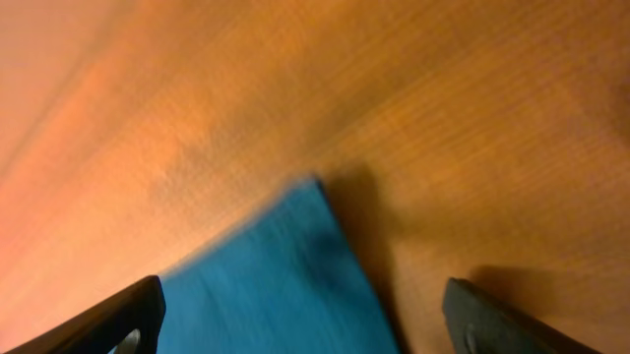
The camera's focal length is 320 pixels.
Q: From the camera, how far is the point at [142, 39]?
A: 13.7cm
B: 25.1cm
A: B
Q: I need to know which of the point at [317, 245] and the point at [248, 113] is farther from the camera.
A: the point at [317, 245]
B: the point at [248, 113]
A: B
Q: I'd like the distance from the camera to the point at [402, 229].
A: 11.3cm
B: 20.9cm
A: A
Q: Is the point at [291, 206] further back in the scene than the point at [434, 99]?
A: No
B: Yes
A: B
Q: The point at [304, 91] — depth?
A: 65.7cm
B: 31.4cm
C: 137.6cm
D: 15.0cm
A: D
Q: Work out how far the point at [142, 39] is from the point at [291, 206].
A: 12.6cm
B: 34.1cm
C: 20.7cm
D: 56.1cm
A: C
